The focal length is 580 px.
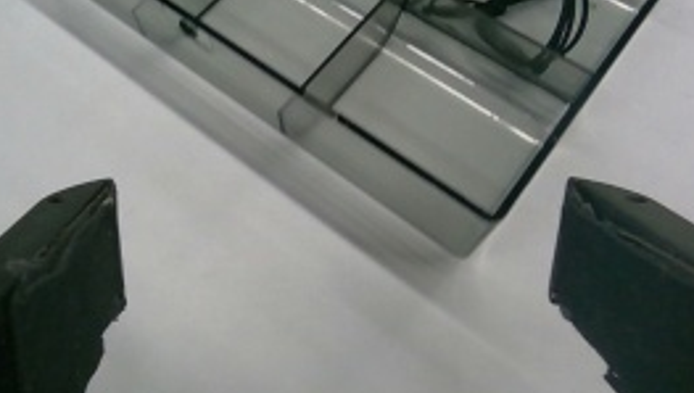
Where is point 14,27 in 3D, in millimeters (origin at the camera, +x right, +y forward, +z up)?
(-120, 194, 61)

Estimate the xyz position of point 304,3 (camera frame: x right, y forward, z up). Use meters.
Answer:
(-0.015, 0.196, 0.067)

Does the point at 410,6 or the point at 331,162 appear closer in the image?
the point at 331,162

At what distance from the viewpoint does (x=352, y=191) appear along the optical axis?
173 millimetres

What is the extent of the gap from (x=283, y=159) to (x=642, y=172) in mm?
106

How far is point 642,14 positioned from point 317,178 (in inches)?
3.72

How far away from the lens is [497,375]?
6.09 inches

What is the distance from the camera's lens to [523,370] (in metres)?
0.155

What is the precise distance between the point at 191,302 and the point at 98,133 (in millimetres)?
65

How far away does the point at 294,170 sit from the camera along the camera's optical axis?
0.575 feet

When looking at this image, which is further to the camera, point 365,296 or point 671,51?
point 671,51

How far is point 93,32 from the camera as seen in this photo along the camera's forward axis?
7.60 inches

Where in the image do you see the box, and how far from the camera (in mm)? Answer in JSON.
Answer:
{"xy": [286, 9], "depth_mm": 196}

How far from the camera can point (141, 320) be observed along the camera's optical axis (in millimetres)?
158

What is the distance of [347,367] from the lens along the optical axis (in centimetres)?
15.5

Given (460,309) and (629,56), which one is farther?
(629,56)

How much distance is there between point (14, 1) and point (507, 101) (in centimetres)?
17.8

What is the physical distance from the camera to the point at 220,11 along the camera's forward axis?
19.5 centimetres
